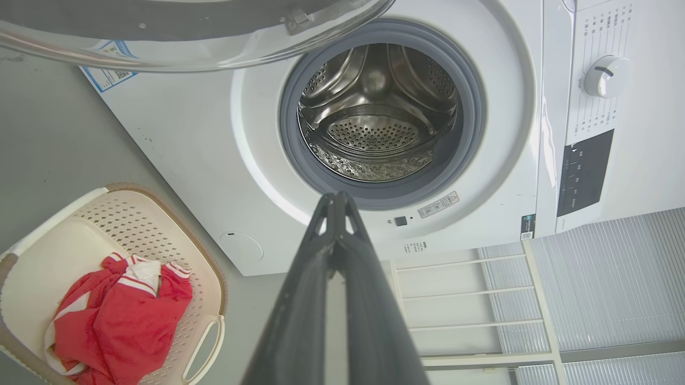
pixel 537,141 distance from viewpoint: 41.7 cm
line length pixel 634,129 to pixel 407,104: 50.4 cm
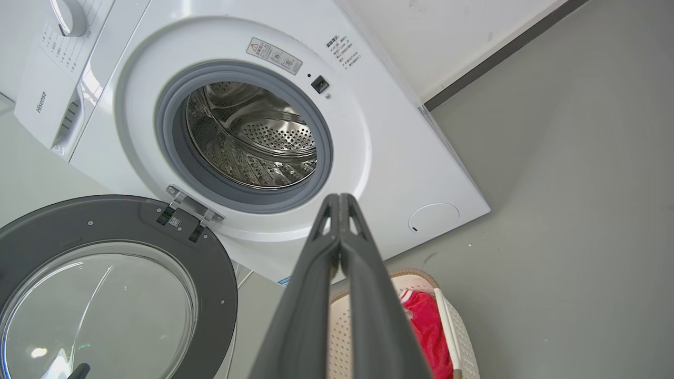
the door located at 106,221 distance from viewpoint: 48.1 cm
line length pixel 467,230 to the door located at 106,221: 77.1 cm
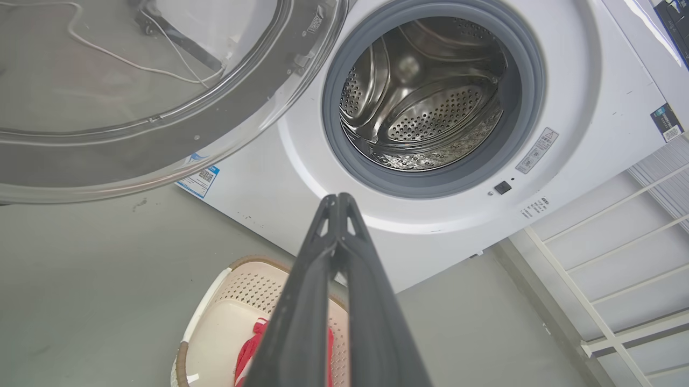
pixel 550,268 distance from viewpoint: 164.3 cm
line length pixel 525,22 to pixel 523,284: 170.5 cm
